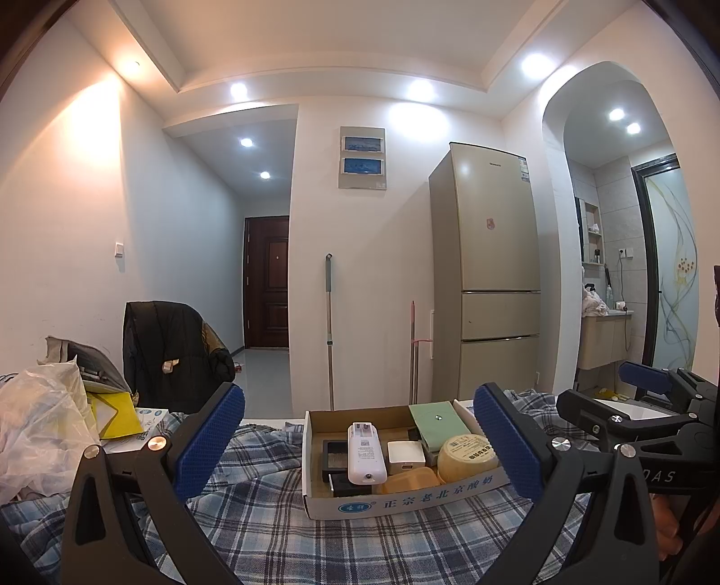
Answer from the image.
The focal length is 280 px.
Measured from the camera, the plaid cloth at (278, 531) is 188 mm away.
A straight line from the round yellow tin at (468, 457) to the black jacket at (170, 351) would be 1418 mm long.
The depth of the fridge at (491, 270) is 1296 mm.
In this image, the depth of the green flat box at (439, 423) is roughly 345 mm.
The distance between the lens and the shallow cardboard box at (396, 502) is 216 mm.
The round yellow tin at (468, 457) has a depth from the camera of 248 mm.
